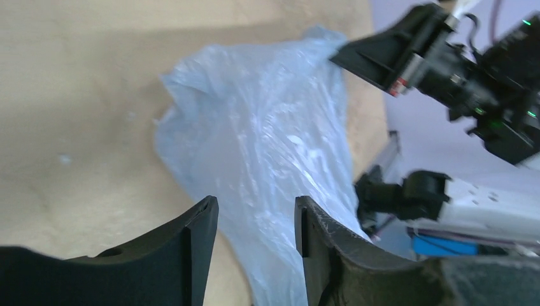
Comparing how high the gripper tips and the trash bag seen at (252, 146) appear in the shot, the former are lower.
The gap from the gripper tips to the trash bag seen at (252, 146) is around 10cm.
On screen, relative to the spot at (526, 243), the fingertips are higher.
